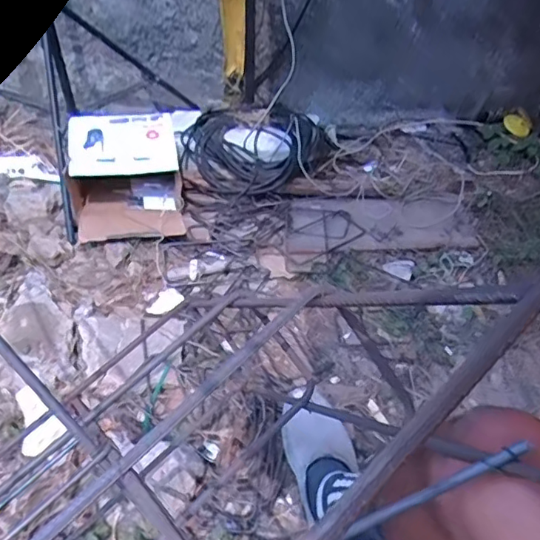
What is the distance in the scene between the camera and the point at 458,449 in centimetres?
40.1

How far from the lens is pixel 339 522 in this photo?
178 millimetres

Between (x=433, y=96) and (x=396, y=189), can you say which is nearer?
(x=396, y=189)

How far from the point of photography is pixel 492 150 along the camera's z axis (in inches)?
54.04

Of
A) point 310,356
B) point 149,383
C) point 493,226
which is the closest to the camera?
point 149,383

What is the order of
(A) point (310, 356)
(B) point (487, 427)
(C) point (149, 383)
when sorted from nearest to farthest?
(B) point (487, 427)
(C) point (149, 383)
(A) point (310, 356)

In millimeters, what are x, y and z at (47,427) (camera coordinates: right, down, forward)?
(-321, 227, 799)

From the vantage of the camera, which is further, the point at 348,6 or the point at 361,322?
the point at 348,6

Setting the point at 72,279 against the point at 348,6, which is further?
the point at 348,6

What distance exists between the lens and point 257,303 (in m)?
1.096

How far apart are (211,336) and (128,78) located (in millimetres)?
779

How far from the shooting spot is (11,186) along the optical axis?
1247 mm

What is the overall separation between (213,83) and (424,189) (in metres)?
0.594

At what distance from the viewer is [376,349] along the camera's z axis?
3.242 ft

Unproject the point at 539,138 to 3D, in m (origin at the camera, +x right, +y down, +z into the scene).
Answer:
(0.701, -0.341, 1.439)

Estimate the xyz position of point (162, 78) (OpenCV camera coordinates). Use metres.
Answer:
(-0.270, -0.481, 1.387)

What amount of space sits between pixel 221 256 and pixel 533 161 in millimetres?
799

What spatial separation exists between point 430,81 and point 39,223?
3.368 ft

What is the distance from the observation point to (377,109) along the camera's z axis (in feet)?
4.888

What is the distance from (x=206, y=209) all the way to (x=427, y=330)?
0.523 m

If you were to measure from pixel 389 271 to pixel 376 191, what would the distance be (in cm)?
22.0

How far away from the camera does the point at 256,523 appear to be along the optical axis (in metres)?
0.782

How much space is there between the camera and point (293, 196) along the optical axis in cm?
126.9
